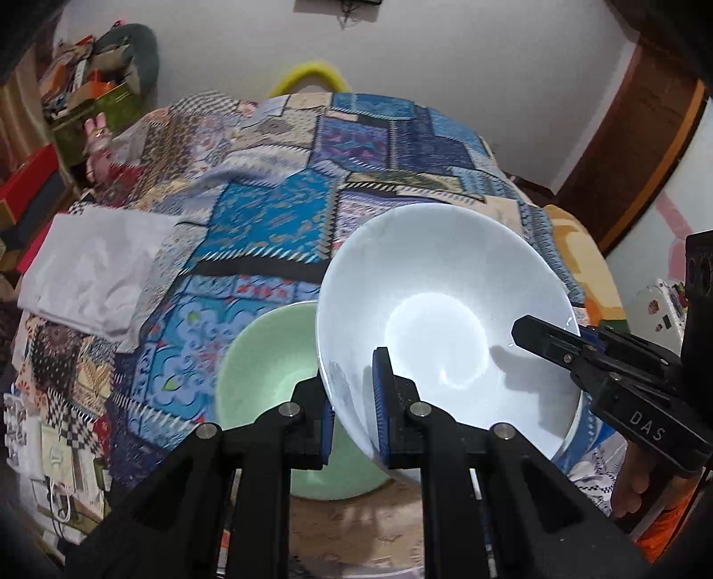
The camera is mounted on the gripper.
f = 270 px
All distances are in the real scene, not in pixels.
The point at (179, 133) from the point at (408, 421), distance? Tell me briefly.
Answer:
I'd say 0.914 m.
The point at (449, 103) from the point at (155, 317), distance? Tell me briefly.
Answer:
I'd say 1.755 m.
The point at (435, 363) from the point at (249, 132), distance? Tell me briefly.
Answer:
I'd say 0.692 m.
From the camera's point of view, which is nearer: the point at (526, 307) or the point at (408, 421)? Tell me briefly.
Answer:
The point at (408, 421) is nearer.
